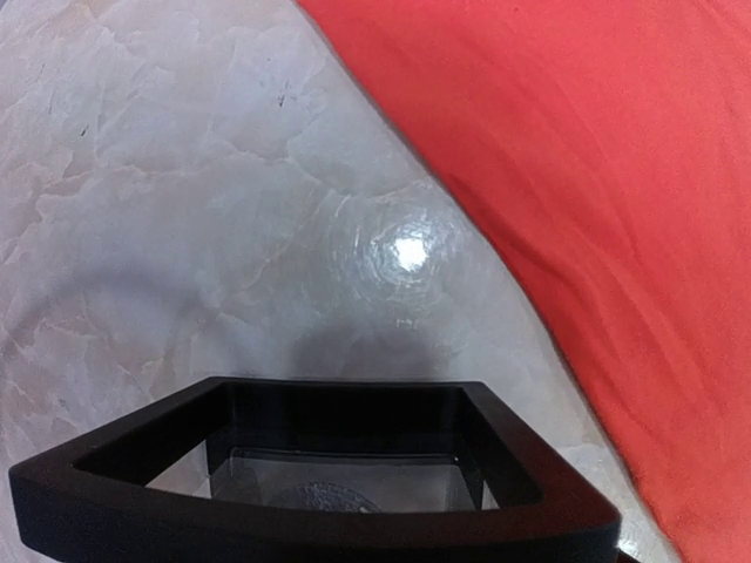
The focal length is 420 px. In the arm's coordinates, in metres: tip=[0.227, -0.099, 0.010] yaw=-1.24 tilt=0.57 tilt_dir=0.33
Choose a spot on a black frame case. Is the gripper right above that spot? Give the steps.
Black frame case: pixel (306, 529)
Going straight down, the gripper lands at: (381, 481)
Gap right in the image ~ -0.007 m
Gap up in the image ~ 0.018 m, after correcting for the viewing angle (in raw pixels, the point is below the landing spot)
Image right, in the arm's axes = (cos(yaw), sin(yaw)) = (cos(-1.24), sin(-1.24)) = (0.325, -0.946)
Image up, in the arm's axes = (-sin(yaw), cos(yaw)) = (0.946, 0.325)
Move = gap right * image right + gap up * image up = -0.007 * (0.325, -0.946) + 0.018 * (0.946, 0.325) = (0.015, 0.012) m
Goal = tip + move = (0.227, -0.099) + (0.015, 0.012) = (0.242, -0.087) m
Length of the move = sqrt(0.015**2 + 0.012**2) = 0.019 m
Lined up (within 0.02 m)? 0.019 < 0.02, so yes
